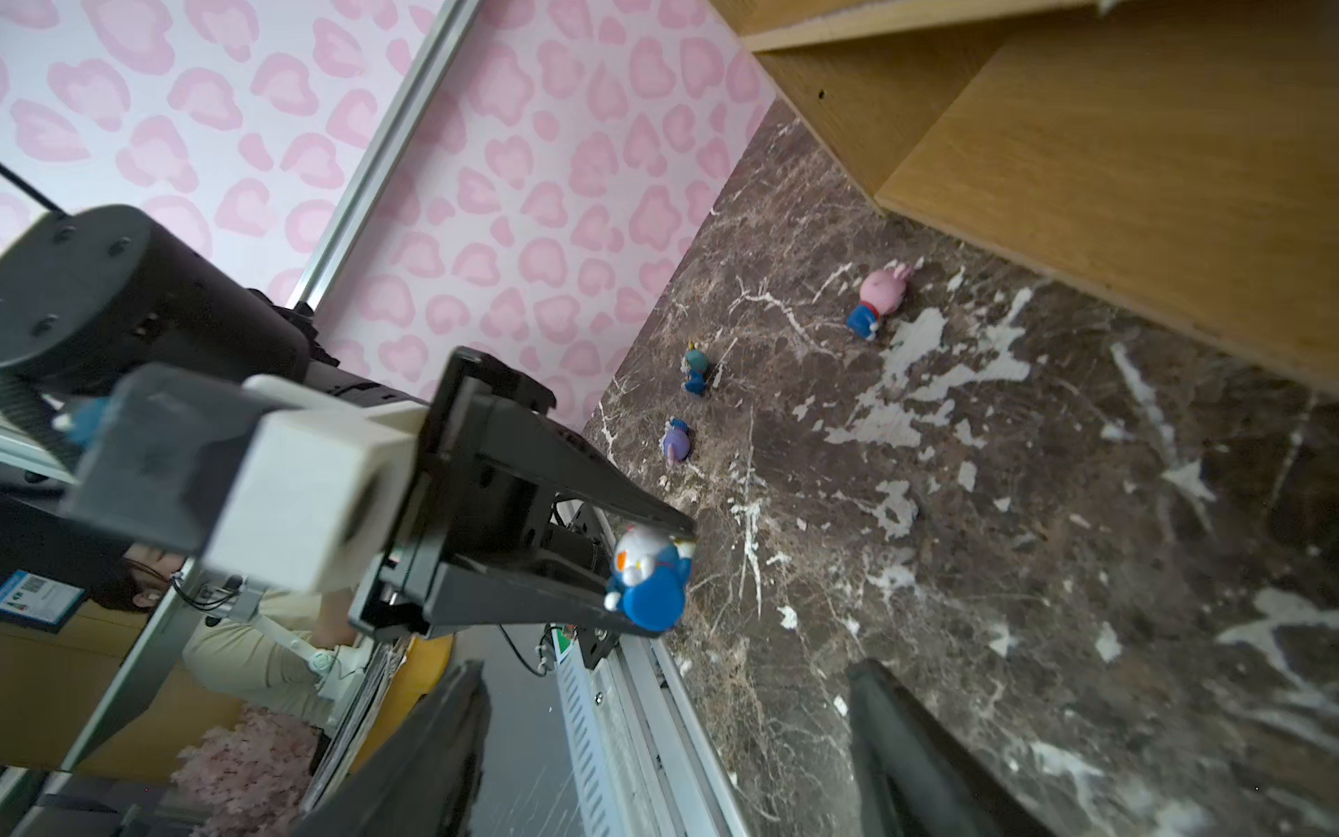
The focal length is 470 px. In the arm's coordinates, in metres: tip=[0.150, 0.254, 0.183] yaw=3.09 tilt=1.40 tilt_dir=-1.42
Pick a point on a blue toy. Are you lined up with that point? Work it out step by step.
Blue toy: at (653, 559)
Going straight down, the gripper lands at: (1036, 821)
Error right in the picture ≈ -0.028 m
Error up in the picture ≈ 0.049 m
Picture right, in the arm's axes = (cos(yaw), sin(yaw)) = (cos(3.09), sin(3.09)) = (-0.999, 0.052)
Picture up, in the arm's axes = (-sin(yaw), cos(yaw)) = (-0.052, -0.999)
Move = error right × picture right + error up × picture up = -0.028 × (-0.999, 0.052) + 0.049 × (-0.052, -0.999) = (0.025, -0.050) m
Goal = tip + move = (0.150, 0.254) + (0.025, -0.050) = (0.175, 0.204) m
Length of the move = √(0.025² + (-0.050)²) = 0.056 m
Lined up (within 0.02 m)? 0.056 ≥ 0.02, so no
